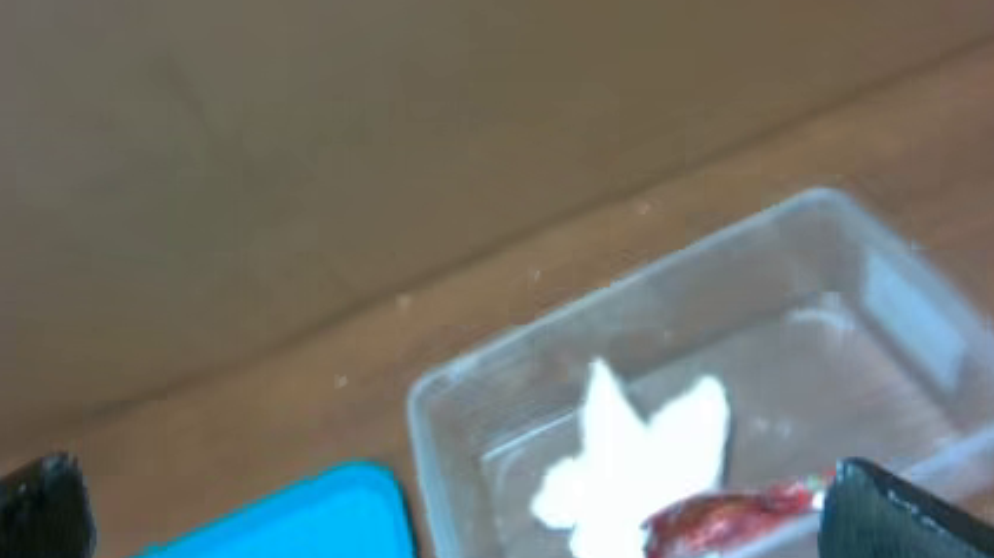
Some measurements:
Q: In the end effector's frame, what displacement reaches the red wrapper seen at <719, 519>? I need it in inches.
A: 6.1 right, then 10.8 down, then 10.3 forward
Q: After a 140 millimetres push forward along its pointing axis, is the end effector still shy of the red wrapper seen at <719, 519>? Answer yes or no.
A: Yes.
